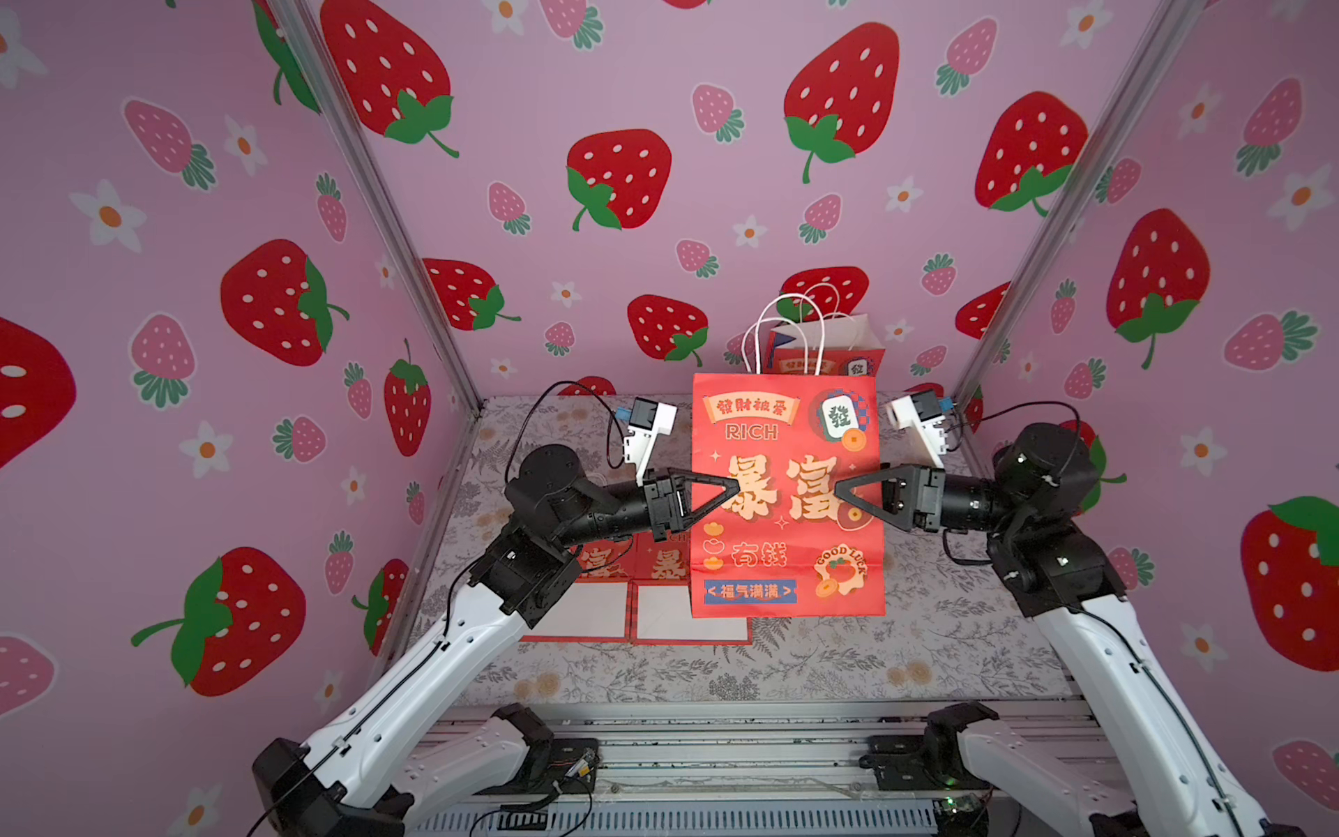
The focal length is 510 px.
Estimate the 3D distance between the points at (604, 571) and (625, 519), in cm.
46.8
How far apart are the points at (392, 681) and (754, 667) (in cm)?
57.5
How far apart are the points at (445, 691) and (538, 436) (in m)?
0.790
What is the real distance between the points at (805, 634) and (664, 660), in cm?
24.7
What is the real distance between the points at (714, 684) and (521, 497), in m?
0.540
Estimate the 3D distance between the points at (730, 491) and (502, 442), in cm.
77.1
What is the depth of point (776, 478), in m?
0.566
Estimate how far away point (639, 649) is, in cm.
86.9
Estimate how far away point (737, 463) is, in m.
0.563
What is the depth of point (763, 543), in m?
0.549
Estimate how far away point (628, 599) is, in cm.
90.0
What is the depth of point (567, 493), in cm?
46.3
